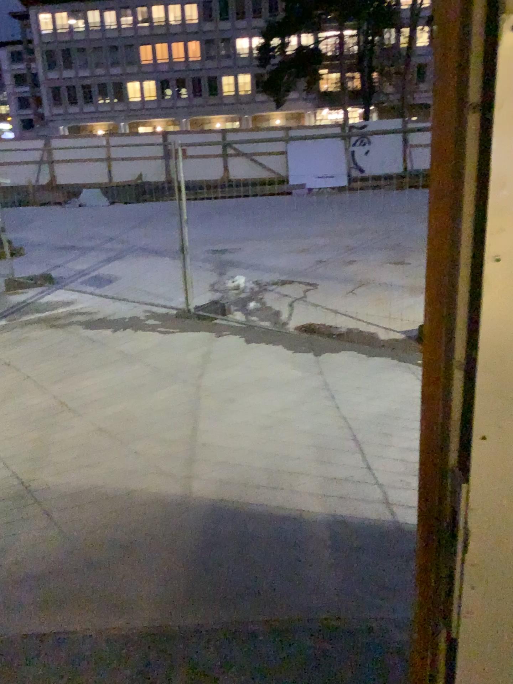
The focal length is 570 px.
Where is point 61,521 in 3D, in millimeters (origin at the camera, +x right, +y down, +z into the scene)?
(-869, 836, 2539)

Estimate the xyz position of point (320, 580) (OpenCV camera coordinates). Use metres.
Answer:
(0.24, 0.89, 2.06)

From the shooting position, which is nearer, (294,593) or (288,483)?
(294,593)

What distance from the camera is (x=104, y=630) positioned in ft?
6.14

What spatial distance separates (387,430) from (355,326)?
1.77 m

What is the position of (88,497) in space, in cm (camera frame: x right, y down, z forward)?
(-81, 78, 273)

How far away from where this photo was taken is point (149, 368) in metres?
4.60

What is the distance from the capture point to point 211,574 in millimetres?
2121

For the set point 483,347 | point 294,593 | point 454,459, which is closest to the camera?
point 483,347

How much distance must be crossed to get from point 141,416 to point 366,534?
184cm

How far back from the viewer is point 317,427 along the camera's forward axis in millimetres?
3342

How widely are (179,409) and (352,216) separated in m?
2.22

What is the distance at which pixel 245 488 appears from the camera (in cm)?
272

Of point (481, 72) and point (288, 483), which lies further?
point (288, 483)

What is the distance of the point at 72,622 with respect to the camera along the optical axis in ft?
6.28

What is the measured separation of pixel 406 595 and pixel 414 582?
129 centimetres

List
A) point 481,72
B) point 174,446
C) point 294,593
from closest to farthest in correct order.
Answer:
point 481,72
point 294,593
point 174,446

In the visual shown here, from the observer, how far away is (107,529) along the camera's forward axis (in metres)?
2.45

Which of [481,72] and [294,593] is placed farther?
[294,593]

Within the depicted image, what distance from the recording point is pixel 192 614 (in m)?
1.92

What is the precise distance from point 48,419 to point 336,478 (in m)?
2.00

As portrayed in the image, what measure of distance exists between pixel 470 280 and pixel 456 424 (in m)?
0.17

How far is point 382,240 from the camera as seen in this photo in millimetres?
4605
